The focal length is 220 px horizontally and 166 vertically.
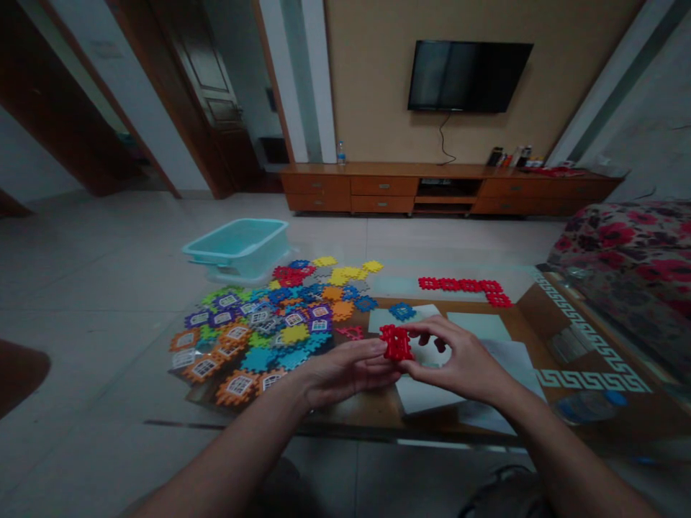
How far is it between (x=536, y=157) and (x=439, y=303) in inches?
82.50

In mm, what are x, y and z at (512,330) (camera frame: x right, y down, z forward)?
(662, 372, 807)

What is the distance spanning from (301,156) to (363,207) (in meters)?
0.766

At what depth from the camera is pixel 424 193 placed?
6.087 feet

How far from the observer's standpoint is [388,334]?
0.915ft

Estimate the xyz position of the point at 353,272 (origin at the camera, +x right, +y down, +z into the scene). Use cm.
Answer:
(2.7, 5.3, 64.7)

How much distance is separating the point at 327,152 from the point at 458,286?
1.829m

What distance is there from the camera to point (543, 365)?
0.682 meters

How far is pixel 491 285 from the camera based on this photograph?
56.6cm

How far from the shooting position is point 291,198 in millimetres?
1850

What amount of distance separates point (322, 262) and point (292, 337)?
0.326 metres

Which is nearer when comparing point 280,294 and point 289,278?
point 280,294

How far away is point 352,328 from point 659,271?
107.4 centimetres

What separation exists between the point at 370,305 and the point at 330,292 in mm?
110

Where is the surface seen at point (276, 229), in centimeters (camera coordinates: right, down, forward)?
(-19.7, -11.4, 68.0)

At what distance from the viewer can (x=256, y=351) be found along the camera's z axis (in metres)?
0.457

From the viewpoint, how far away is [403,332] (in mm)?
301

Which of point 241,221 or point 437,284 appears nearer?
point 437,284

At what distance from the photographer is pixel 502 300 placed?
0.515 meters

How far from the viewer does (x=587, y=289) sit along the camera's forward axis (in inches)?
36.71
